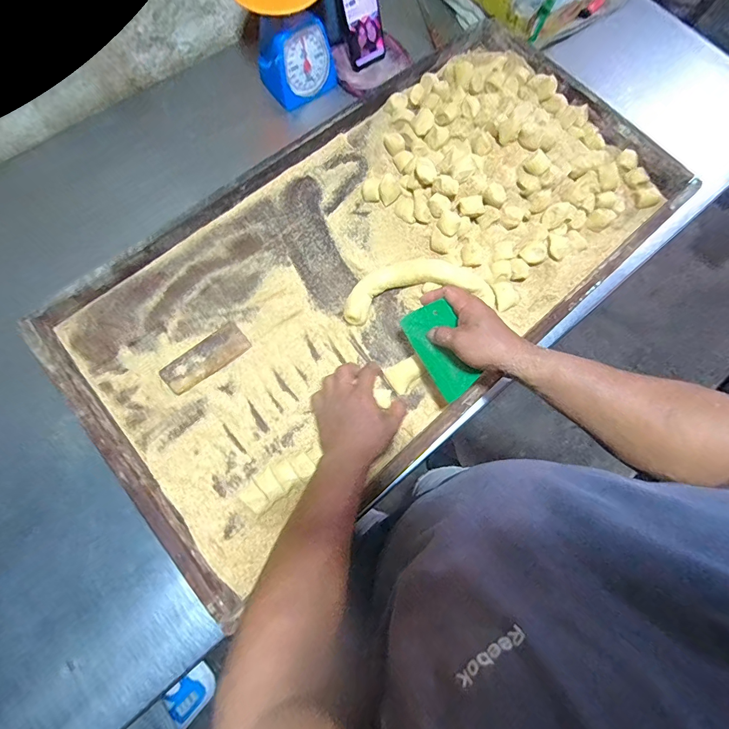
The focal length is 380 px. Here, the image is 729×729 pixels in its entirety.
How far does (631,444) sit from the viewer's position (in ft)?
1.238

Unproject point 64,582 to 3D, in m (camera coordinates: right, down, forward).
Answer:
(-0.400, 0.291, 0.509)

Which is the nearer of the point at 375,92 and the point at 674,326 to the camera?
the point at 375,92

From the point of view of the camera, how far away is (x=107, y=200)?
0.702 meters

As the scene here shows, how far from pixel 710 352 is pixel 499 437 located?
106.5cm

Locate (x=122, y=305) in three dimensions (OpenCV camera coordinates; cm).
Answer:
(-37.9, -9.3, 59.9)

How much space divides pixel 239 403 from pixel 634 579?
0.484m

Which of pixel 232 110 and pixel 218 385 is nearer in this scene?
pixel 218 385

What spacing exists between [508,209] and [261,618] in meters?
0.623

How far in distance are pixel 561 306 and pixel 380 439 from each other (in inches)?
13.86

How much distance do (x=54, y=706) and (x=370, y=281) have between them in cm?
69.0

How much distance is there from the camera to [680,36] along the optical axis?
853mm

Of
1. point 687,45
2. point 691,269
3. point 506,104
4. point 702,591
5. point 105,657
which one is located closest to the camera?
point 702,591

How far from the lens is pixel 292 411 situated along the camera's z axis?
563 mm

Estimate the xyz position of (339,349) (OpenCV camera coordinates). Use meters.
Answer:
(-0.039, -0.024, 0.590)

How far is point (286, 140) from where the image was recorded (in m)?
0.743

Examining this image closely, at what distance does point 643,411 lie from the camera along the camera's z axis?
1.207 ft

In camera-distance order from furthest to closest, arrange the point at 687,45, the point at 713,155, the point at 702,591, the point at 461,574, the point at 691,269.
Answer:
the point at 691,269 > the point at 713,155 > the point at 687,45 > the point at 461,574 > the point at 702,591

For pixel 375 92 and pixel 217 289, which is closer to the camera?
pixel 217 289

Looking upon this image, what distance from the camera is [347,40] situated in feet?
2.438

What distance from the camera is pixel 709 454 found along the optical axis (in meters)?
0.336

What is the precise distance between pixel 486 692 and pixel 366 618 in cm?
17.4

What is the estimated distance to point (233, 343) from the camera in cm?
57.3
